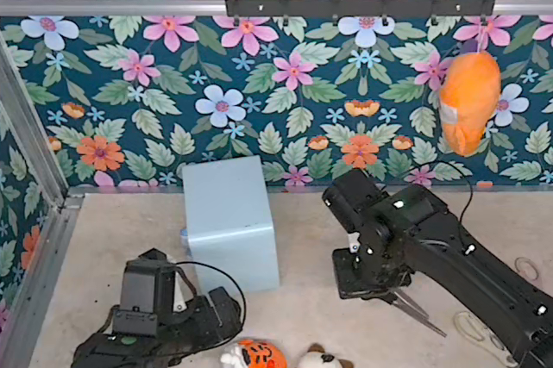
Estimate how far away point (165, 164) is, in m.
1.216
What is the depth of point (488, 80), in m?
0.984
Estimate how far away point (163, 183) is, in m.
1.260
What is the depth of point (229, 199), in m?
0.990
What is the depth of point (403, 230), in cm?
68.2
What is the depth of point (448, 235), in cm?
67.7
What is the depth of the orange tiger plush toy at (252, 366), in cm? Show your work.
True size ≈ 9.8 cm
Opposite edges: (218, 366), (285, 366)
Size in the image = 285 − 218 = 67 px
Focal length ≈ 630 px
Distance from the camera = focal length × true size / size in the image = 630 × 9.8 / 67 = 92.1 cm
